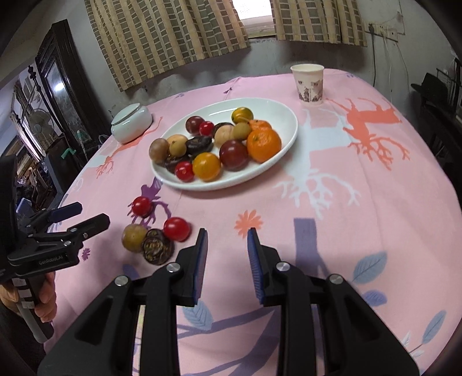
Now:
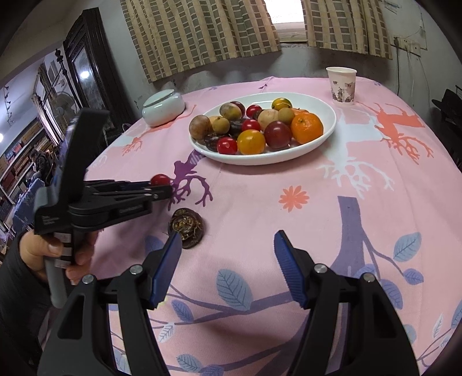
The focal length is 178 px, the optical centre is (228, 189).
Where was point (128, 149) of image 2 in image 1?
[101, 171]
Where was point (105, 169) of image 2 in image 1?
[81, 194]
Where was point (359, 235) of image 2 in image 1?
[314, 260]
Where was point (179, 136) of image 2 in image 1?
[144, 157]
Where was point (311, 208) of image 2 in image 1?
[265, 234]
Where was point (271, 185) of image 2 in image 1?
[227, 209]
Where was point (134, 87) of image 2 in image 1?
[107, 97]
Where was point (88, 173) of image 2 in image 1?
[67, 197]
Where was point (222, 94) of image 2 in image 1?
[187, 102]
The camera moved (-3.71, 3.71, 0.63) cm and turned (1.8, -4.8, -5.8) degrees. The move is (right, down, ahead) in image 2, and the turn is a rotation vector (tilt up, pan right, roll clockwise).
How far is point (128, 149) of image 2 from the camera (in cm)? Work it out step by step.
Same point in image 1: (101, 171)
Lens distortion: too large to triangulate
Depth by eye ≈ 42.0 cm
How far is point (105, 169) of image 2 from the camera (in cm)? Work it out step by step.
Same point in image 1: (81, 194)
Lens distortion: too large to triangulate
Depth by eye ≈ 38.0 cm
